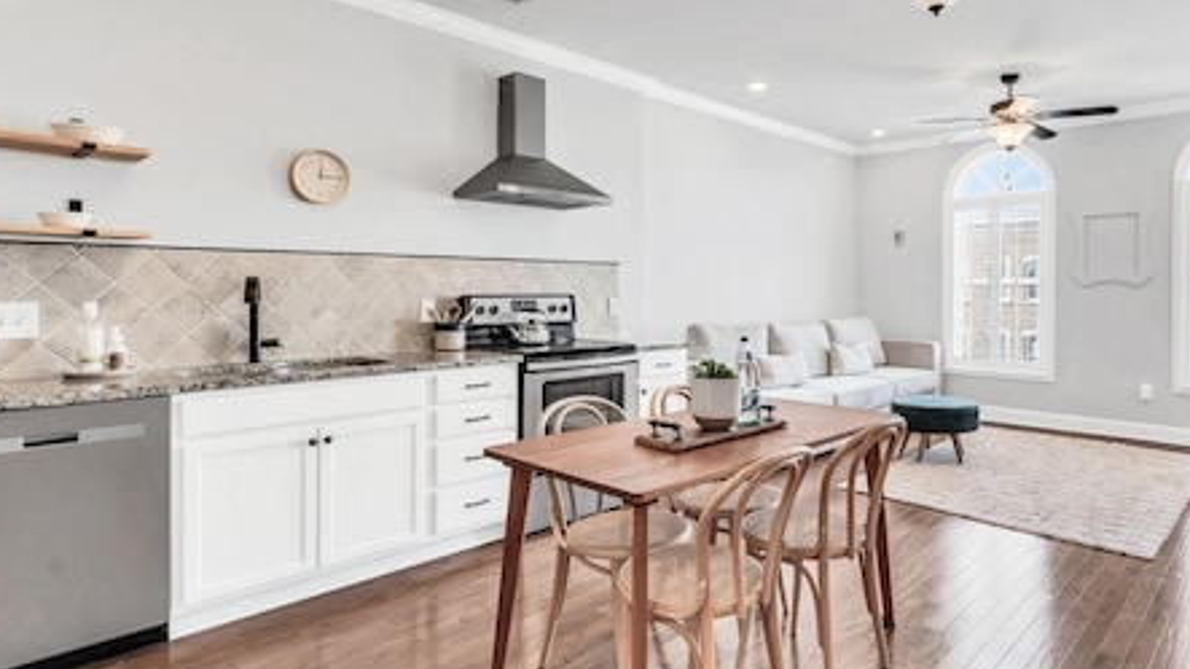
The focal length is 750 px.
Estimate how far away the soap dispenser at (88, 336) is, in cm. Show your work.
Opposite edges: (90, 299), (90, 374)
Real span ~ 28.7 cm
Span in the image = 374 - 299 = 75 px
Depth = focal length * real span / span in the image = 750 * 28.7 / 75 = 287.0 cm
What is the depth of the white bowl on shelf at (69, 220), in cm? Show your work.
Opposite edges: (39, 221), (91, 221)
Real span ~ 19.1 cm
Span in the image = 91 - 39 = 52 px
Depth = focal length * real span / span in the image = 750 * 19.1 / 52 = 275.5 cm
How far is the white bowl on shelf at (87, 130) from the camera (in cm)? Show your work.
Opposite edges: (49, 128), (125, 134)
Real span ~ 28.1 cm
Span in the image = sqrt((125 - 49)**2 + (134 - 128)**2) = 76 px
Depth = focal length * real span / span in the image = 750 * 28.1 / 76 = 277.3 cm
